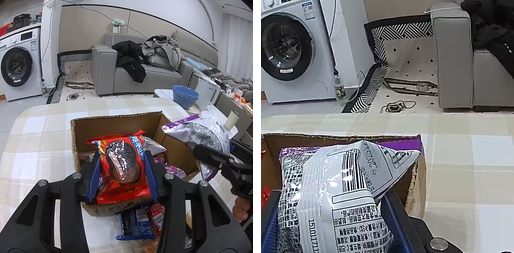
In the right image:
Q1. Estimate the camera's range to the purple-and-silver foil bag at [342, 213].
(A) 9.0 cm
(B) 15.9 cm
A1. A

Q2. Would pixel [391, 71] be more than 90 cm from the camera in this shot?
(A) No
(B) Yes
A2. B

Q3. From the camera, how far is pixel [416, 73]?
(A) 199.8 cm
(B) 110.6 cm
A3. A

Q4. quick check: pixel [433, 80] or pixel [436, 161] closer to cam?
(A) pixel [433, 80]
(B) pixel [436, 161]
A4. B

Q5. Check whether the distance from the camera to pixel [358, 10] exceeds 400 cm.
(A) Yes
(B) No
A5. B

